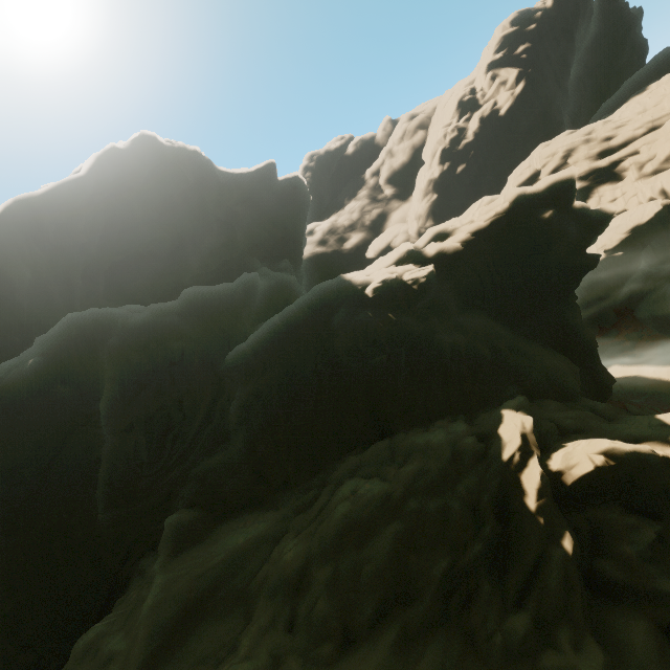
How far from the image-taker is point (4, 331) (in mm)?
33594

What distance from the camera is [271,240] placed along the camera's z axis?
4797cm

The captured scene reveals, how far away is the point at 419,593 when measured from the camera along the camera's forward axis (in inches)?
411

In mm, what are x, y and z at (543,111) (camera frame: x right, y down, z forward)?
(34776, -37217, 55781)

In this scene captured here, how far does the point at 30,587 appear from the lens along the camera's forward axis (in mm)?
16562

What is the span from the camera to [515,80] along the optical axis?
5556cm

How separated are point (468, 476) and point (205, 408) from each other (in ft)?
49.8

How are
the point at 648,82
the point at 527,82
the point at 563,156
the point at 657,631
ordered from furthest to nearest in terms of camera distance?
the point at 527,82 > the point at 648,82 > the point at 563,156 > the point at 657,631

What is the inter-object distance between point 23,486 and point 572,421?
2586 cm

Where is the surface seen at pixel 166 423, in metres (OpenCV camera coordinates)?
(-9.03, 4.75, 18.00)

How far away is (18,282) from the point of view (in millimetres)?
34656

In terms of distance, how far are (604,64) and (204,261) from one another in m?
77.1

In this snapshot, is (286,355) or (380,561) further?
(286,355)

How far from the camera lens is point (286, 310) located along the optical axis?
1998cm

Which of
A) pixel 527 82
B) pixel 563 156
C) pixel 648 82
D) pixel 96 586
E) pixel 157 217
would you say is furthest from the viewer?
pixel 527 82

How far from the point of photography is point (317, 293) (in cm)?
2161

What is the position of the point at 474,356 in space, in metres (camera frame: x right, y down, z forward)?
(7.52, 1.16, 18.03)

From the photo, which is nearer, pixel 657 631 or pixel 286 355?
pixel 657 631

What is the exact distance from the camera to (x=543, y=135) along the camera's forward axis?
56.7 metres

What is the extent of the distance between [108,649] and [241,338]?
17.3 meters

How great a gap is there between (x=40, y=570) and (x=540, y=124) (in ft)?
258

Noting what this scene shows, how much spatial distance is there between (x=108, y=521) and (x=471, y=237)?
2677 centimetres
